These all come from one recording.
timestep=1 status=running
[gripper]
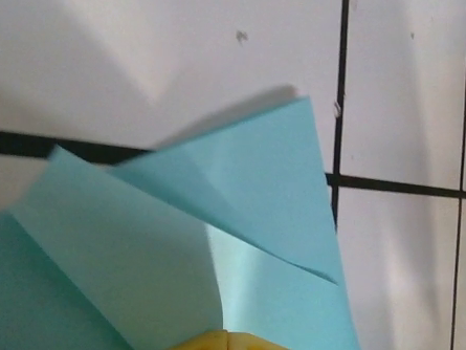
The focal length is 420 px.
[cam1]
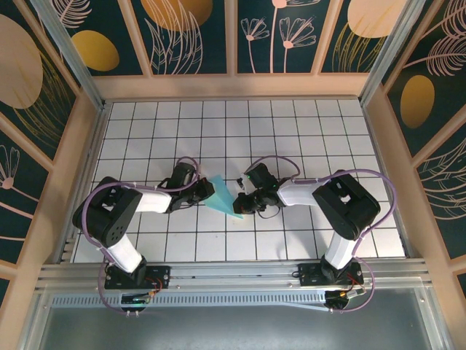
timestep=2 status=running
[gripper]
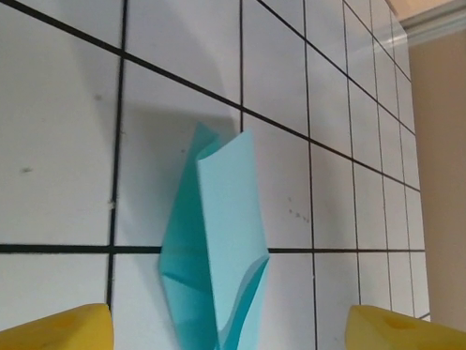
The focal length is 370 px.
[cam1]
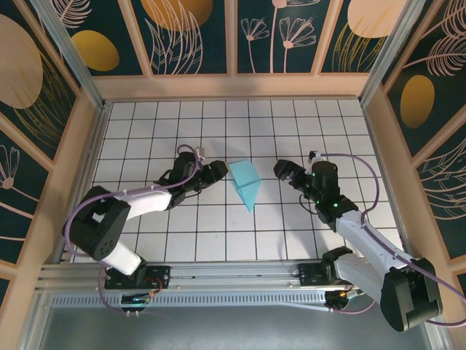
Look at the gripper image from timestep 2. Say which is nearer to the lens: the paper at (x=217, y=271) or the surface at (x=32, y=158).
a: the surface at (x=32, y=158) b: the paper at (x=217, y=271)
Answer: a
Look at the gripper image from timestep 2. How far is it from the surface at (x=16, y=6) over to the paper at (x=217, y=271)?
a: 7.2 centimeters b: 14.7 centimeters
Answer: b
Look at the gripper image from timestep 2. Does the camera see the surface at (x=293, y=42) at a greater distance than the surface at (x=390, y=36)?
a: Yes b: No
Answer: b
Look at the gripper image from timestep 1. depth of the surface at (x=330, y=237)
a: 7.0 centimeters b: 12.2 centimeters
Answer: b
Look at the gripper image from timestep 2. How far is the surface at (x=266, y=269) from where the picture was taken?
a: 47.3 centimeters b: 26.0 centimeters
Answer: b
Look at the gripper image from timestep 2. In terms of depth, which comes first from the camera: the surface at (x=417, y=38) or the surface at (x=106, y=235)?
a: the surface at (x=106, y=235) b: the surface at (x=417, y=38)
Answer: a
